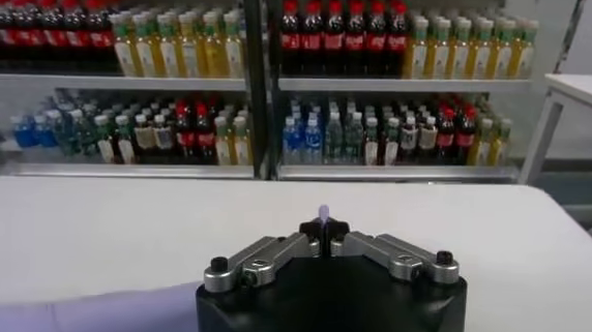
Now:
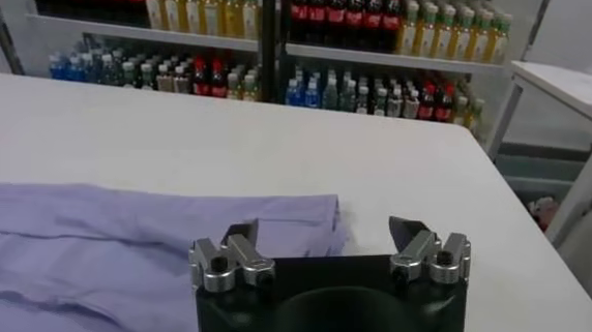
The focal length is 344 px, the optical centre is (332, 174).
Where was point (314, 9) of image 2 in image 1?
[307, 37]
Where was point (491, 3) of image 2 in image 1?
[506, 11]
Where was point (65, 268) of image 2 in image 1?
out of view
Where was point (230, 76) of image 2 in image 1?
[217, 120]
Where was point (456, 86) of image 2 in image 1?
[475, 106]
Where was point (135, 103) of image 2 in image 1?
[52, 205]
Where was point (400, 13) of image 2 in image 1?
[407, 32]
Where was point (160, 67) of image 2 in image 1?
[138, 118]
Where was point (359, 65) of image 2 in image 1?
[364, 94]
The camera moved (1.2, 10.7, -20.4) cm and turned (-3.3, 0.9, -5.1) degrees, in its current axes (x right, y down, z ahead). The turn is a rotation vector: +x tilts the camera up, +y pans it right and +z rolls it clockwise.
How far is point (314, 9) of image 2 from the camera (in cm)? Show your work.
In image 1: (307, 37)
Lens distortion: small
Corrected for the turn = (307, 37) rotated by (3.3, -0.9, 5.1) degrees = (314, 11)
Shift in y = 11 − 9 = 2 px, too small to triangulate
Depth ≈ 131.0 cm
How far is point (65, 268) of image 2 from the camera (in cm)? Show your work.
In image 1: out of view, so can't triangulate
Depth ≈ 30.7 cm
